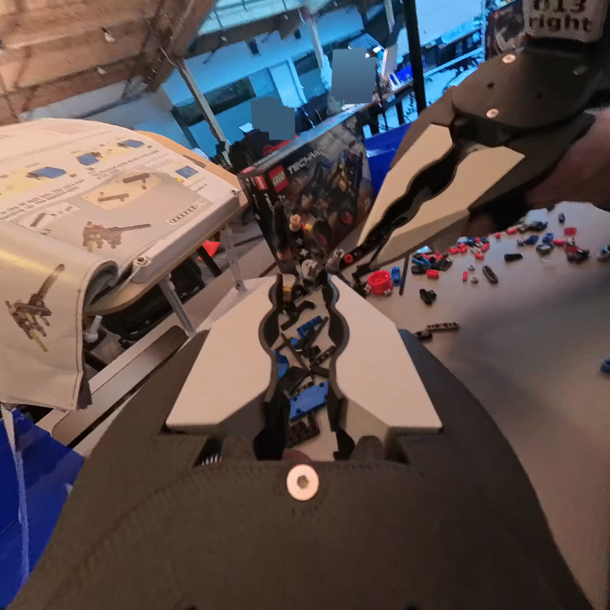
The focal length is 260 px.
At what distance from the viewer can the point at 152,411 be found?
0.066 metres

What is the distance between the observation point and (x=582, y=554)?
135 mm

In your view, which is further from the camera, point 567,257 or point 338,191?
point 338,191

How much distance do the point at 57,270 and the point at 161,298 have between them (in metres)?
1.249

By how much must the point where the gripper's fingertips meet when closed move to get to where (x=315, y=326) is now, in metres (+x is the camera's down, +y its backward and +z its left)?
(0.045, -0.208, -0.015)

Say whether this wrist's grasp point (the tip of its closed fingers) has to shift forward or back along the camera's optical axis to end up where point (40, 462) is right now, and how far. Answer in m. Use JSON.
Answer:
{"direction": "forward", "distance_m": 0.102}

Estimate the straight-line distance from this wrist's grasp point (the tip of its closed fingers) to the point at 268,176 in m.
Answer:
0.283

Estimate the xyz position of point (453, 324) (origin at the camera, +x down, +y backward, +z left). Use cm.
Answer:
(2.0, -26.7, -15.5)

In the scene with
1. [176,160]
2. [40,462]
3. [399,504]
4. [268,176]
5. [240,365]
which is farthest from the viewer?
[176,160]

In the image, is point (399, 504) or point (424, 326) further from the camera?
point (424, 326)

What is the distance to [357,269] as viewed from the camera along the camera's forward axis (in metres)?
0.420

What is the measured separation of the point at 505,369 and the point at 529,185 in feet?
0.492

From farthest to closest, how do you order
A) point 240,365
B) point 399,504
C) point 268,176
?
point 268,176 → point 240,365 → point 399,504

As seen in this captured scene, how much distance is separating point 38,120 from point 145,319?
42.13 inches

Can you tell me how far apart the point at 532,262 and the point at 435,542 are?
1.161 ft

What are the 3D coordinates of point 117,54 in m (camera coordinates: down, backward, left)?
(-4.766, -4.869, 3.569)

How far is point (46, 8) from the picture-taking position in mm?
3594

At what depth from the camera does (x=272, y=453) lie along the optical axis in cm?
23.4

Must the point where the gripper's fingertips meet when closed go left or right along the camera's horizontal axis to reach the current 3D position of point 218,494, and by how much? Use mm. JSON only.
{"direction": "left", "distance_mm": 16}

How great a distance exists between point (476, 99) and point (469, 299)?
0.632 ft

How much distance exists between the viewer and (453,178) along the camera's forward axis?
0.158m

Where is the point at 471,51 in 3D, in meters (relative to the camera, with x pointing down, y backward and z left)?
(-3.979, -4.019, -2.612)

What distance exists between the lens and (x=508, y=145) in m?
0.149

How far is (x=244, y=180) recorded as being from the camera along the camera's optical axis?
0.398 meters

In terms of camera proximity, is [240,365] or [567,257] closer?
[240,365]

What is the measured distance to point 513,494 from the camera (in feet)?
0.167

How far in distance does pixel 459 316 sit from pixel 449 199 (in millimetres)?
165
